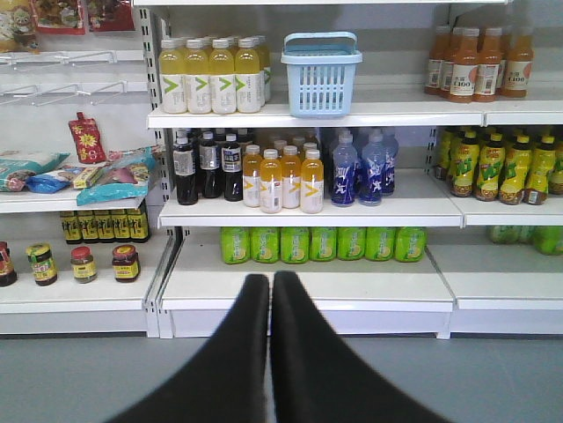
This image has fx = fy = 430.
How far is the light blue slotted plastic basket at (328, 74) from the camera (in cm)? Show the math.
True size ≈ 16.6 cm
Edge pixels: (286, 76), (354, 73)
Apparent size = sqrt((354 - 286)^2 + (76 - 73)^2) = 68 px
Distance = focal length * true size / apparent size = 430 * 16.6 / 68 = 105.0 cm
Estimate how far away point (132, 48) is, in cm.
140.8
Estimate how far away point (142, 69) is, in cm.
142.9
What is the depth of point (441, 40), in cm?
130.4
